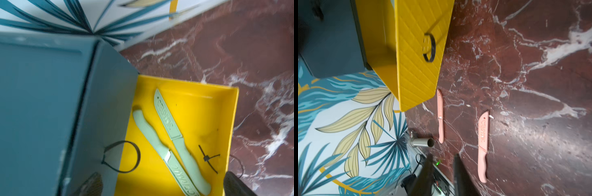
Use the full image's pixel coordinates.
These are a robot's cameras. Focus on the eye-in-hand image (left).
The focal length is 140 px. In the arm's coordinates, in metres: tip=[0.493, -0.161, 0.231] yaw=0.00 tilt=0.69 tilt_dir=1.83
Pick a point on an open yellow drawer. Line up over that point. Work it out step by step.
Open yellow drawer: pixel (229, 115)
Going straight down, the gripper lands at: (179, 150)
Offset right in the image ≈ 0.066 m
Offset up in the image ≈ 0.046 m
Image right, in the arm's axes = (cos(yaw), sin(yaw)) = (cos(0.00), sin(0.00)) = (1.000, 0.000)
Image up, in the arm's axes = (-sin(yaw), cos(yaw)) = (0.000, 1.000)
Move = offset right × image right + offset up × image up = 0.066 × (1.000, 0.000) + 0.046 × (0.000, 1.000) = (0.066, 0.046) m
Target = tip + move = (0.493, -0.161) + (0.066, 0.046) = (0.559, -0.115) m
Distance to move = √(0.066² + 0.046²) = 0.080 m
Lined up already (within 0.02 m)? 0.080 ≥ 0.02, so no
